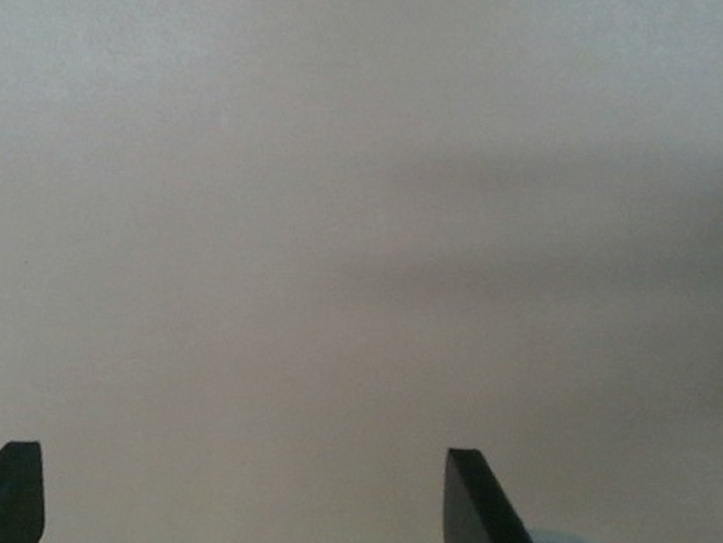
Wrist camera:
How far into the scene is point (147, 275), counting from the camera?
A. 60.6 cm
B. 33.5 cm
A
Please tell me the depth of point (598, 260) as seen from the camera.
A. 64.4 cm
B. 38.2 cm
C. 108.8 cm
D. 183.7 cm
A
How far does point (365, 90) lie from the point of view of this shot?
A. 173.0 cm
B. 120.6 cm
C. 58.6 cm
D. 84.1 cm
C
